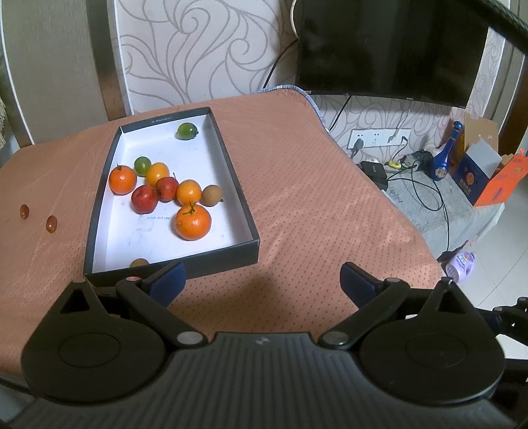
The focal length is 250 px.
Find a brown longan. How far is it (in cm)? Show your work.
Position in the image: (211, 195)
Edges: (209, 206), (213, 184)
Apparent size = √((213 - 209)² + (206 - 184)²) = 22 px
Actual size ≈ 2.7 cm
Distance = focal length × actual size / apparent size = 250 × 2.7 / 22 = 30.7 cm
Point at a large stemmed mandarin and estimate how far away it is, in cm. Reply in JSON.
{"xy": [192, 223], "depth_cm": 24.1}
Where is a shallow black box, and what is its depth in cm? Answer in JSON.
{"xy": [201, 264], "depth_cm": 21.5}
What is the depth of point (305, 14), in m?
0.448
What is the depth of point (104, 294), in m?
0.081
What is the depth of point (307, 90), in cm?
61.2
